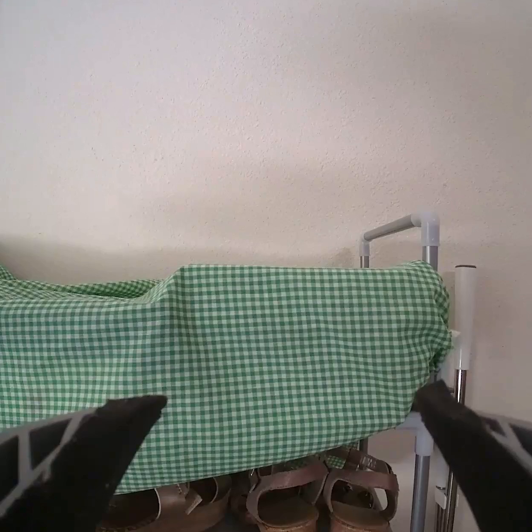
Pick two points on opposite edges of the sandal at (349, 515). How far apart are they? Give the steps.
True span ≈ 6.2 cm
Edge pixels: (326, 505), (386, 531)
Apparent span = √((386 − 326)² + (531 − 505)²) = 65 px
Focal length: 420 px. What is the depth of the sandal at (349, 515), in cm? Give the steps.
Distance = focal length × true span / apparent span = 420 × 6.2 / 65 = 40.1 cm
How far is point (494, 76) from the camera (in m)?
0.639
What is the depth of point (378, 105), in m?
0.639
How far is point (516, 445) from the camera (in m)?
0.077
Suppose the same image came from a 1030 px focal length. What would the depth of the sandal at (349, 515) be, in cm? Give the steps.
Distance = focal length × true span / apparent span = 1030 × 6.2 / 65 = 98.2 cm
